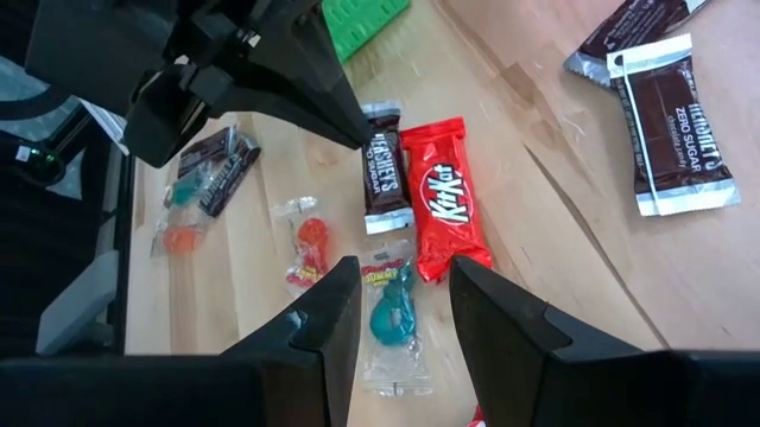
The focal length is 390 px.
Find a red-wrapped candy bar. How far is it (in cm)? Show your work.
Position in the image: (449, 235)
Endpoints: (412, 205), (472, 194)
Span in the image = sqrt((472 - 412)^2 + (205 - 194)^2) = 61 px
Actual span: about 3.2 cm
Distance = focal length * actual span / span in the image = 390 * 3.2 / 61 = 20.5 cm
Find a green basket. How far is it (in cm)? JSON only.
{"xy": [358, 18], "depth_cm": 27.2}
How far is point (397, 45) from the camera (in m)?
0.28
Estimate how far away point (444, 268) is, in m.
0.19
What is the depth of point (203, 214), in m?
0.33
